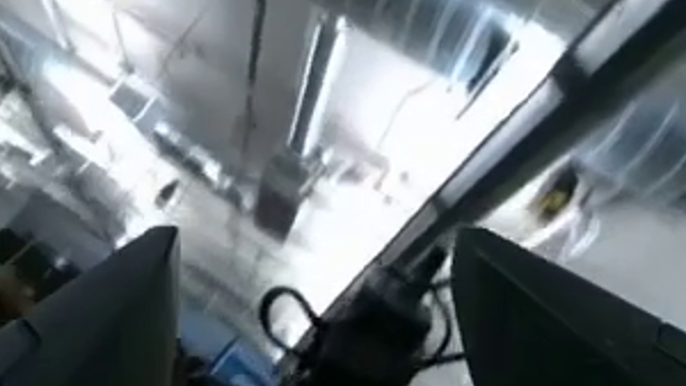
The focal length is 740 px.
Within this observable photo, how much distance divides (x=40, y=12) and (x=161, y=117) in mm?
841

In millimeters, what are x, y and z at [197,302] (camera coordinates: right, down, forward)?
(-952, 706, 4799)

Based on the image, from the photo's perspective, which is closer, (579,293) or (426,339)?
(579,293)

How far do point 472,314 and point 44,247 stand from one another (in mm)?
4771

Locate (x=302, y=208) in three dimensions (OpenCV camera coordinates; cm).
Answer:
(-21.7, 7.6, 382.9)

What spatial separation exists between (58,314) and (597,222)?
2.721 meters

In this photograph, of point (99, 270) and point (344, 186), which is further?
point (344, 186)

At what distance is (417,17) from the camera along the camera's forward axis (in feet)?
6.605

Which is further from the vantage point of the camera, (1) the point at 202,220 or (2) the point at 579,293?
(1) the point at 202,220

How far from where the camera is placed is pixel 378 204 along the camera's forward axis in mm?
3460

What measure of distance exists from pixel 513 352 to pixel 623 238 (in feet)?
8.955

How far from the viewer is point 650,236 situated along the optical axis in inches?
101.52

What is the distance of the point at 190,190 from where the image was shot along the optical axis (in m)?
4.498

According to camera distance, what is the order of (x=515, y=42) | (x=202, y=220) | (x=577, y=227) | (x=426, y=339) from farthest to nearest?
(x=202, y=220) > (x=577, y=227) > (x=515, y=42) > (x=426, y=339)

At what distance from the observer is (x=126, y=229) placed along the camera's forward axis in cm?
468.3

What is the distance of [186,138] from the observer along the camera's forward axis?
4006 millimetres

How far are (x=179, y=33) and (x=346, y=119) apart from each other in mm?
859

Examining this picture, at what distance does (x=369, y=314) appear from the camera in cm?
52.7

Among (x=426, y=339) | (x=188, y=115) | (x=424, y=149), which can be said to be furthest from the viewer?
(x=188, y=115)

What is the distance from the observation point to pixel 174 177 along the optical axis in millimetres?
4410

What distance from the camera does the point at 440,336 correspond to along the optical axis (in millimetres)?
531

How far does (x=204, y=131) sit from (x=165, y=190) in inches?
36.08

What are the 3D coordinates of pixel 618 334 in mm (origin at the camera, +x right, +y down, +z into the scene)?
(26, 14, 77)
